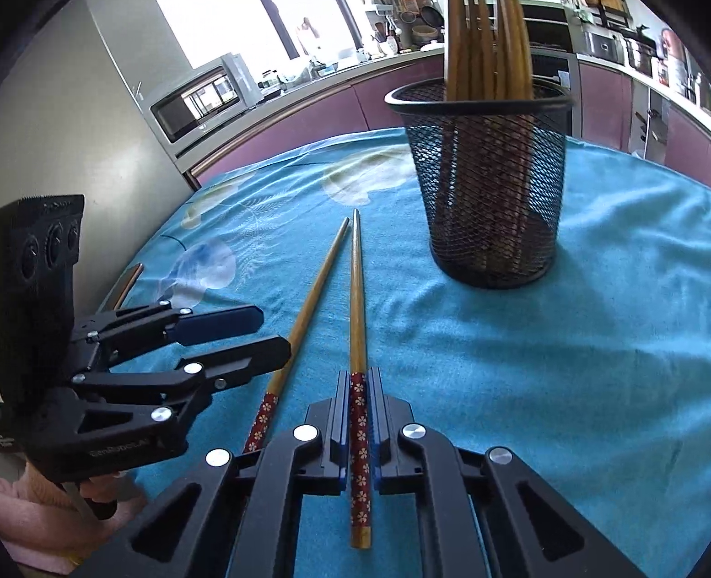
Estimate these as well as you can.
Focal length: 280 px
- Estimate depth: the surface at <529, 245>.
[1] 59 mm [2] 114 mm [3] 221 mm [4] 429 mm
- 2
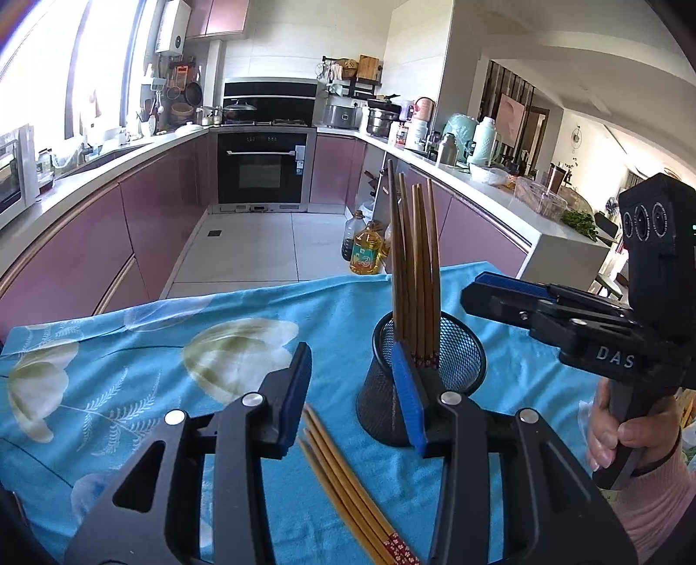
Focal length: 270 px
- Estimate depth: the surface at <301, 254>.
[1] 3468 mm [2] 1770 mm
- 2
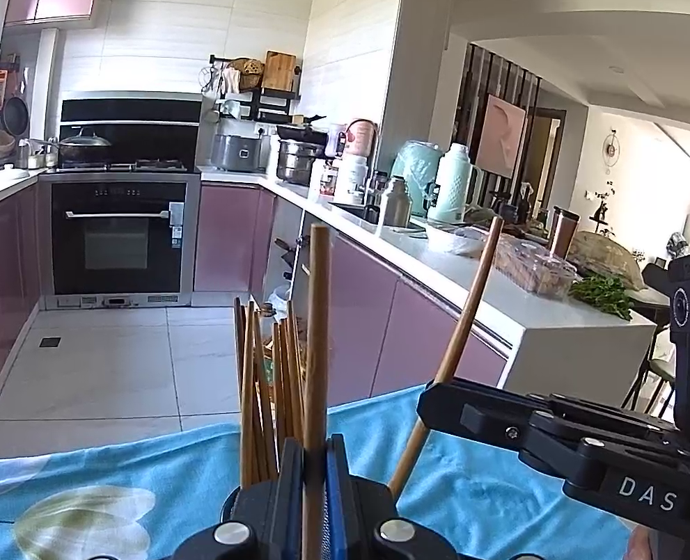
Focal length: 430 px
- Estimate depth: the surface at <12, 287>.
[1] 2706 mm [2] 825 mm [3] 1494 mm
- 3
